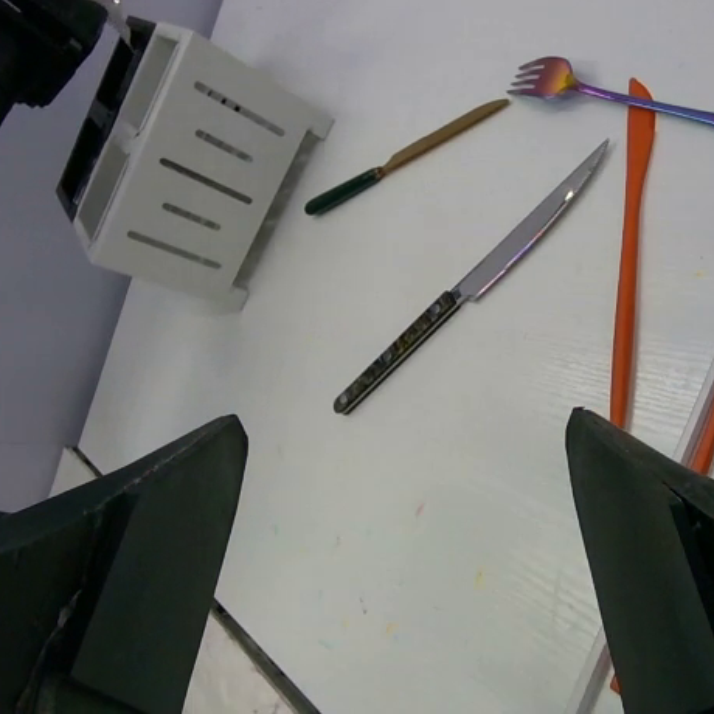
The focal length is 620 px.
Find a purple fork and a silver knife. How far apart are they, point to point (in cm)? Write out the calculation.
Purple fork: pixel (542, 78), depth ≈ 33.9 cm
Silver knife: pixel (533, 228), depth ≈ 33.3 cm
Offset in the image plane ≈ 8.5 cm
Depth offset = 33.9 - 33.3 = 0.6 cm
Total distance = √(offset in the image plane² + depth offset²) = √(8.5² + 0.6²) = 8.5 cm
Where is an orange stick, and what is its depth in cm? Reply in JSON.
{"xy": [638, 120], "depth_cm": 30.3}
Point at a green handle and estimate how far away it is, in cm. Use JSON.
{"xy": [339, 194], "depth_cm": 47.0}
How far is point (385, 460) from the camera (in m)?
0.372
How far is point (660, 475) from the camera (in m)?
0.099
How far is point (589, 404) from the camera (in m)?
0.287
